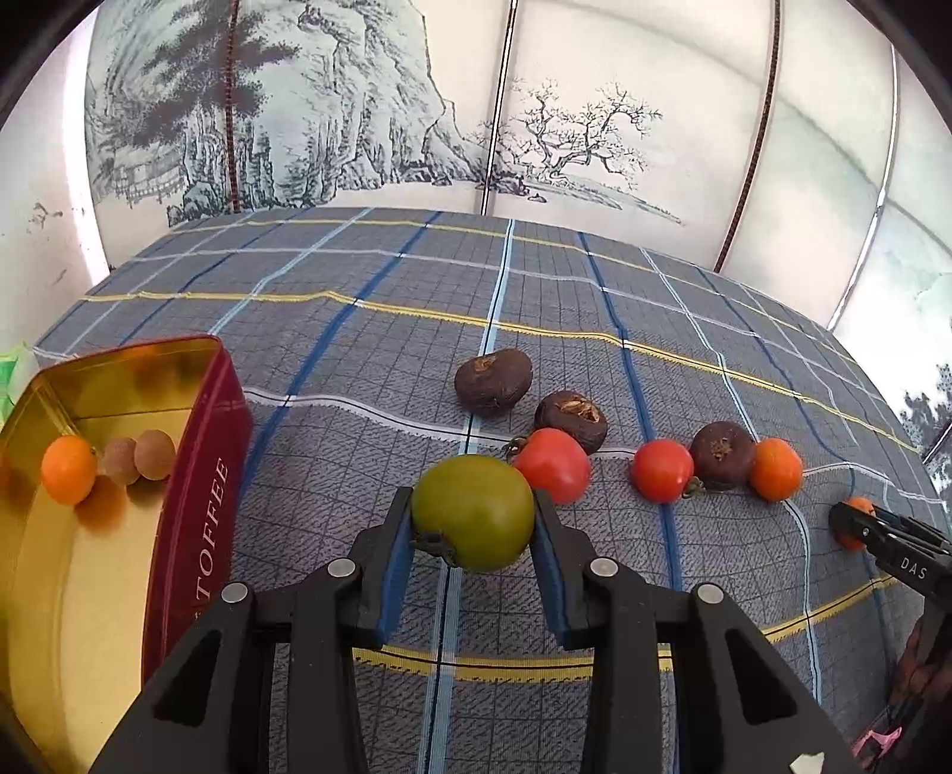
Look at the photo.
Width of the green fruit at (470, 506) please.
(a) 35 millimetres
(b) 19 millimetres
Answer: (a)
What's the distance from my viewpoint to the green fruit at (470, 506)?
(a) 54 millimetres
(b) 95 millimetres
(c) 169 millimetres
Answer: (b)
